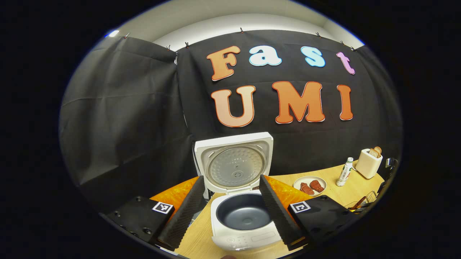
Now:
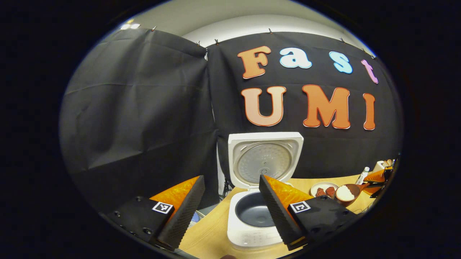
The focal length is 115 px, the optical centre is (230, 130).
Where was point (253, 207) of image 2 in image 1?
[236, 209]
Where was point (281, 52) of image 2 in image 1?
[250, 51]
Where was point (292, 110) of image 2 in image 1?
[263, 108]
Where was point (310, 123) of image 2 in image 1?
[282, 120]
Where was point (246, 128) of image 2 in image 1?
[219, 130]
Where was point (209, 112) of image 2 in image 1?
[181, 118]
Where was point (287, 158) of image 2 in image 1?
[259, 159]
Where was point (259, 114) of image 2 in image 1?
[231, 116]
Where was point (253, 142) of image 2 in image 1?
[220, 148]
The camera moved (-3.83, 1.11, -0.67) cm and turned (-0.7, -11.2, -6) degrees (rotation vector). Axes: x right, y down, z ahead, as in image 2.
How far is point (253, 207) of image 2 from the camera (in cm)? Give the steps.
In image 1: (236, 209)
Lens distortion: too large to triangulate
Estimated depth ≈ 36.6 cm
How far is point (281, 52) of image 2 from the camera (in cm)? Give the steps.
In image 1: (250, 51)
Lens distortion: too large to triangulate
Estimated depth ≈ 61.4 cm
